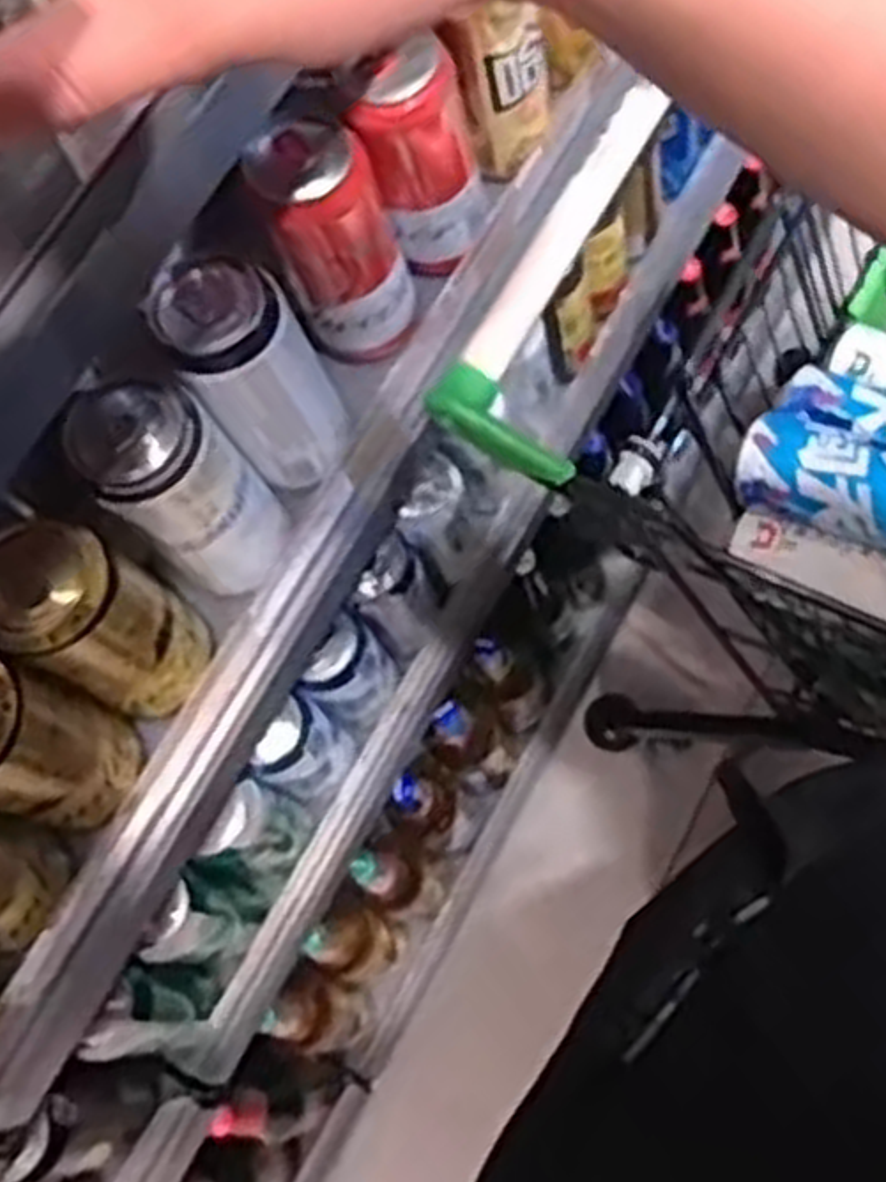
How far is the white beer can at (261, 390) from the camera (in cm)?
68.8
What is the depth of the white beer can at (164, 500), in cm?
67.2
